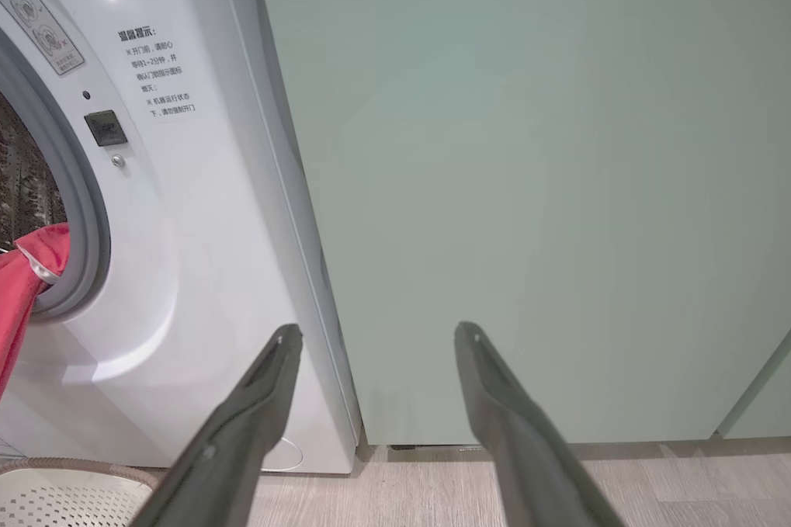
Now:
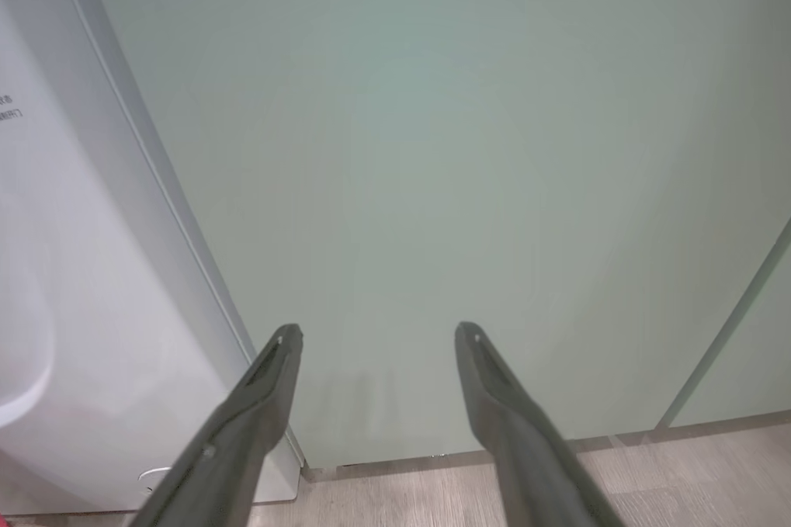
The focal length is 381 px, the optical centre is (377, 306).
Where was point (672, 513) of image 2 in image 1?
[722, 526]
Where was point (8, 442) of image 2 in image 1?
[114, 391]
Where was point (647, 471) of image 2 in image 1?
[698, 483]
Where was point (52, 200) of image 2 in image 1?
[203, 181]
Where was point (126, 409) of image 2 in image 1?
[221, 370]
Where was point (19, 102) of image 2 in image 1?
[194, 99]
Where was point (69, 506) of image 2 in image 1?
[149, 460]
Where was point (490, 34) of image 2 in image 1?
[584, 55]
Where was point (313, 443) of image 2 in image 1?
[376, 420]
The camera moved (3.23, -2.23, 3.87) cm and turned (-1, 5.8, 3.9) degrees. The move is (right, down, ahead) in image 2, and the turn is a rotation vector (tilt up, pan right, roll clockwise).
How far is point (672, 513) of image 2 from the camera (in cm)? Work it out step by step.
Match in image 1: (722, 526)
Lens distortion: too large to triangulate
Depth: about 47.3 cm
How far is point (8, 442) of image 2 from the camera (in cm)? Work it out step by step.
Match in image 1: (114, 391)
Lens distortion: too large to triangulate
Depth: about 37.9 cm
